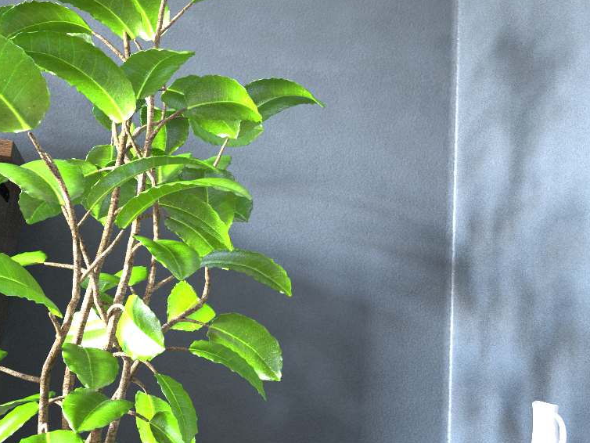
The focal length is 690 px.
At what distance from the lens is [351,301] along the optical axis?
7.32 feet

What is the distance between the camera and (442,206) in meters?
2.37

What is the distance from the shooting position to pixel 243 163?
225 centimetres

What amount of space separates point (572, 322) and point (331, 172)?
0.96m

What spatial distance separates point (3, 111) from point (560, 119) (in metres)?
1.34

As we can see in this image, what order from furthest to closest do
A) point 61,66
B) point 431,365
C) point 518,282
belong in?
point 431,365
point 518,282
point 61,66

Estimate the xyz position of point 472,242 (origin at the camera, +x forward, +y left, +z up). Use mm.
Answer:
(2211, -572, -67)

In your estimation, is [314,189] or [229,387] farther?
[314,189]

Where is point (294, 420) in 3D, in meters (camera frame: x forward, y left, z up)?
(2.12, 0.00, -0.61)

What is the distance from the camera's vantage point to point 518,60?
80.6 inches

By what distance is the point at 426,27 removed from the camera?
2.49m

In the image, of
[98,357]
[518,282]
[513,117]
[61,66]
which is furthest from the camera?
[513,117]

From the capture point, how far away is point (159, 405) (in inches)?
58.2

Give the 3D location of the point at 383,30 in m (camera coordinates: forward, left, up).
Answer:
(2.45, -0.31, 0.68)

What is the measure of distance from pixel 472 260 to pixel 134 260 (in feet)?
3.45

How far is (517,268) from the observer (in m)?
1.91

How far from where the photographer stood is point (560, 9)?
1846 millimetres

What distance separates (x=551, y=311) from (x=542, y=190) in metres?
0.33

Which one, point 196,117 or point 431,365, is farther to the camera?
point 431,365

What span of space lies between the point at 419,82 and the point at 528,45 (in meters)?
0.51

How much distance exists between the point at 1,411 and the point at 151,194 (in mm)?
530

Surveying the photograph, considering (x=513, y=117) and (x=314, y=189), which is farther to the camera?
(x=314, y=189)

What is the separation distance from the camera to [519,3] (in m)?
2.08
